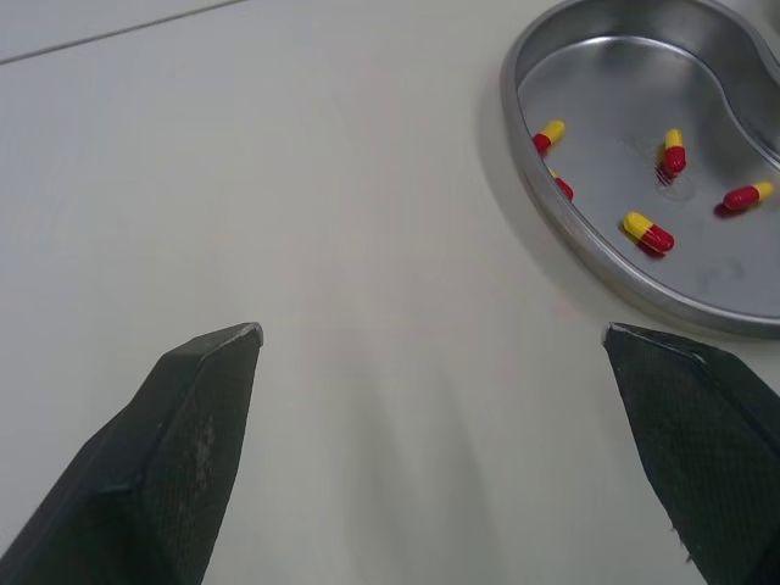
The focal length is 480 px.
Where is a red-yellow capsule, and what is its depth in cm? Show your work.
Location: (638, 224)
Edges: (624, 217), (671, 248)
Span in the image = sqrt((671 - 624)^2 + (248 - 217)^2) = 56 px
Real span: about 2.1 cm
Depth = focal length * real span / span in the image = 480 * 2.1 / 56 = 18.0 cm
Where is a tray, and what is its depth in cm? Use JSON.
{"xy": [635, 70], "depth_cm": 22.8}
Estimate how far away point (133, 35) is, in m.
0.27
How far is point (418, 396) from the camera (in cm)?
16.7
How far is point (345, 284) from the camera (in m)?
0.19
